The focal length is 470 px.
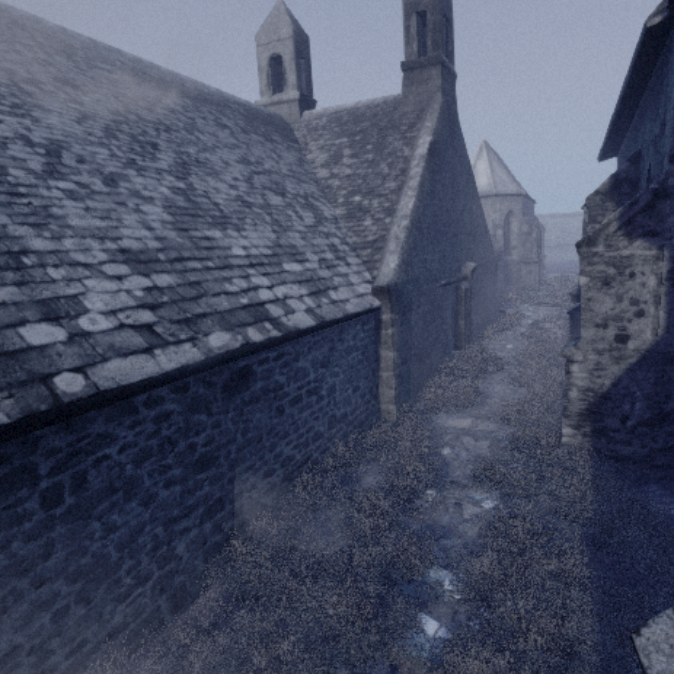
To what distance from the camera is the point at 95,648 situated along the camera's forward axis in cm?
471

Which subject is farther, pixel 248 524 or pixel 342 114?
pixel 342 114

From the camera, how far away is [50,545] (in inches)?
169

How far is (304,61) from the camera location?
1763 cm

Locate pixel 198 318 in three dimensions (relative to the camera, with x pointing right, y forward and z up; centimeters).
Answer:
(-170, 603, 24)

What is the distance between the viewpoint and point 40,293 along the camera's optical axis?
488cm

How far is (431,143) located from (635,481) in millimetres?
9884

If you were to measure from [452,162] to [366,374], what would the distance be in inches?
355

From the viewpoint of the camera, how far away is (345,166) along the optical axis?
14.0 m

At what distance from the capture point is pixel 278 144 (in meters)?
14.3

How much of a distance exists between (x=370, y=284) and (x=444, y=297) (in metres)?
4.95

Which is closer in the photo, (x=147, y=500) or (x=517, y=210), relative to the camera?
(x=147, y=500)

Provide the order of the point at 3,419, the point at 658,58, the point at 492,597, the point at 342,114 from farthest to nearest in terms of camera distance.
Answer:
the point at 342,114, the point at 658,58, the point at 492,597, the point at 3,419

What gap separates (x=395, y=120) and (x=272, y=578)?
529 inches

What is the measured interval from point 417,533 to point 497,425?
4.29 m

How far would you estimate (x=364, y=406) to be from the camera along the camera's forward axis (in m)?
9.83

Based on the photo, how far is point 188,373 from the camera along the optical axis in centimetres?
534

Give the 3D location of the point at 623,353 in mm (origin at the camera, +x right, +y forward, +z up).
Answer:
(4769, 7299, -262)

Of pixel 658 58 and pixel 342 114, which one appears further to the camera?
pixel 342 114

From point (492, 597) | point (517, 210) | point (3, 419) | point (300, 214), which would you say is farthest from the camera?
point (517, 210)

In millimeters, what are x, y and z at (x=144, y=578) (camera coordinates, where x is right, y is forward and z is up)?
(-1984, 5170, -2534)

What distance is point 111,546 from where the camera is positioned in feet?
15.8

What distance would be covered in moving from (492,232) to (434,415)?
27742mm
